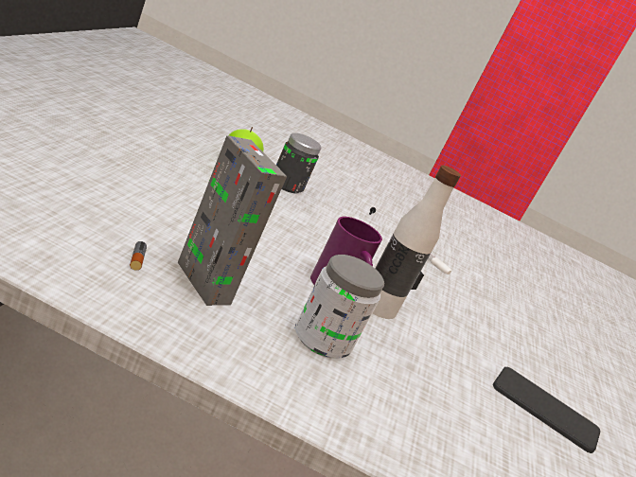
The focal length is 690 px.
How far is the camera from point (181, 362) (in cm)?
72.8

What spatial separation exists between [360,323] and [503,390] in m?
0.26

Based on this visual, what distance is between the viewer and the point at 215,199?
0.83 m

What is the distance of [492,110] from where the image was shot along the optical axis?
2184mm

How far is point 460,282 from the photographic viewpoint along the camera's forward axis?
1.23 m

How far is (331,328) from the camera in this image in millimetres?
823

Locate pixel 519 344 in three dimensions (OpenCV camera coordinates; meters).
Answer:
(0.324, 0.172, 1.106)

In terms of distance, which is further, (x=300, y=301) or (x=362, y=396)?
(x=300, y=301)

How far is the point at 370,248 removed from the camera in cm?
96.1

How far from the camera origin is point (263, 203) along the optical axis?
79.2 cm

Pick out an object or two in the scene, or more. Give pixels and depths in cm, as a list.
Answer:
- jar (298, 161): 123.8 cm
- phone (548, 409): 94.4 cm
- battery (138, 256): 84.6 cm

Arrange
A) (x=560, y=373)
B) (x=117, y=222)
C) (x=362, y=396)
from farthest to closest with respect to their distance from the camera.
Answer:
(x=560, y=373) → (x=117, y=222) → (x=362, y=396)

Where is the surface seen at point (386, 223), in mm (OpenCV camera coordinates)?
(133, -28, 1338)

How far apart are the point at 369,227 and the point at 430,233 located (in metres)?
0.10

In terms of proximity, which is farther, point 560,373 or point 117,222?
point 560,373

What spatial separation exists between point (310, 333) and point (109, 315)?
23.4 cm

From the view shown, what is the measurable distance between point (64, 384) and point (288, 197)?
0.88 meters

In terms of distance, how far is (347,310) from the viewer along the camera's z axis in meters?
0.81
